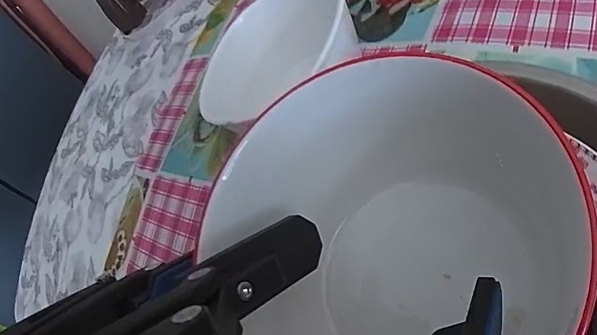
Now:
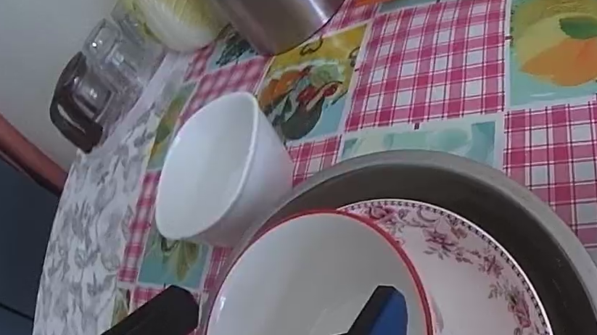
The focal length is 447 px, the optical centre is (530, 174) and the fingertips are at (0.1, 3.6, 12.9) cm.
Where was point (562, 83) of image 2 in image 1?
out of view
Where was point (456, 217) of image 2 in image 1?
[580, 145]
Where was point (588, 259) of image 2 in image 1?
out of view
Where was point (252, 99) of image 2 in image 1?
out of view
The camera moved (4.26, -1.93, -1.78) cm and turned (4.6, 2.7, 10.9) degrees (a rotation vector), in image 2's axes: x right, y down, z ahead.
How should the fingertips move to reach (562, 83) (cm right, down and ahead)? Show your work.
In image 1: out of view, so can't triangulate
Estimated depth ≈ 28.6 cm
Right of the camera = (x - centre x) · depth / focal length = (562 - 530) · 28.6 / 447 = 2.0 cm
Down from the camera = (y - centre y) · depth / focal length = (83 - 174) · 28.6 / 447 = -5.8 cm
From the fingertips = (right, down, depth) - fingertips = (2.0, -5.8, 28.6) - (0.1, 3.6, 12.9) = (1.9, -9.4, 15.7) cm
Is that point where the fingertips would close? no
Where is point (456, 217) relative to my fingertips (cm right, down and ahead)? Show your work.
In image 1: (580, 145)
Lens distortion: small
Without the rotation = (580, 145) rotated by (-4.6, -2.7, -10.9) degrees = (556, 174)
Shift in x = 556 - 456 = 100 px
Pixels from centre = 556 - 530 = 26 px
Depth = (focal length · move right - pixels from centre · move ahead) / shift = (447 · 4.26 - 26 · (-1.78)) / 100 = (1904.22 - (-46.28)) / 100 = 1950.5 / 100 = 19.5 cm
Right of the camera = (x - centre x) · depth / focal length = (456 - 530) · 19.5 / 447 = -3.2 cm
Down from the camera = (y - centre y) · depth / focal length = (217 - 174) · 19.5 / 447 = 1.9 cm
From the fingertips = (right, down, depth) - fingertips = (-3.2, 1.9, 19.5) - (0.1, 3.6, 12.9) = (-3.3, -1.7, 6.6) cm
Is that point where the fingertips would close? no
